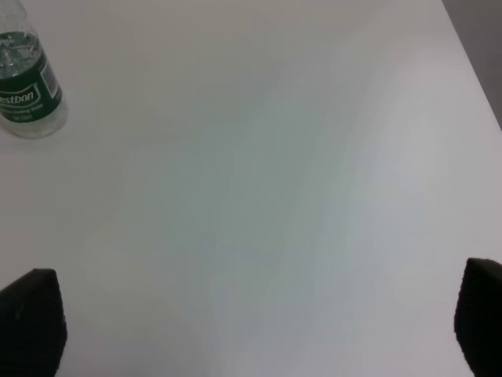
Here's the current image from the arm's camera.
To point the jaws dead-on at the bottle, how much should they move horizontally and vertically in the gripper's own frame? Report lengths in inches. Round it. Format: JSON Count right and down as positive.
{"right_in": -6, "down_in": -1}
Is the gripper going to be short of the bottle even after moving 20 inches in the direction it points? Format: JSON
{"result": false}
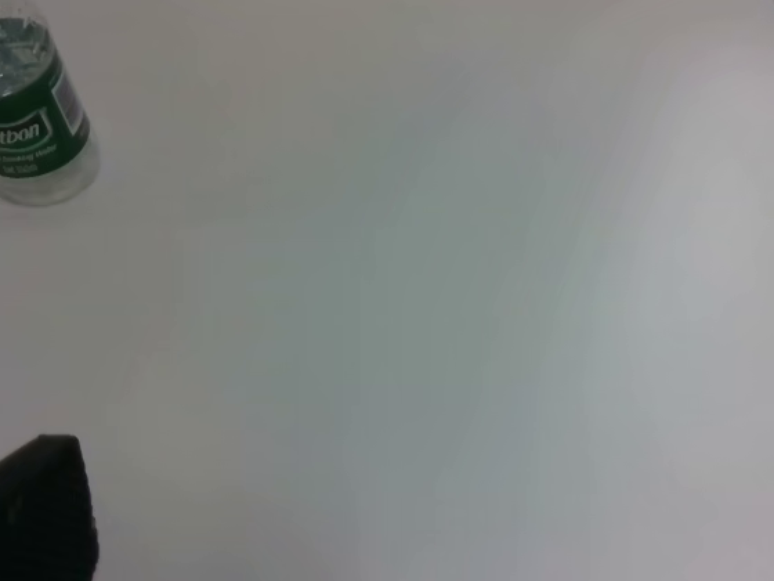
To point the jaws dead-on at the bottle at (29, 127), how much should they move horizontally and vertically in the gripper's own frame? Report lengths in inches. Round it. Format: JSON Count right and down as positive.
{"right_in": -7, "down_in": 0}
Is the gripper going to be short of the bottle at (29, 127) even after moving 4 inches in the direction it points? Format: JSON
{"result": true}
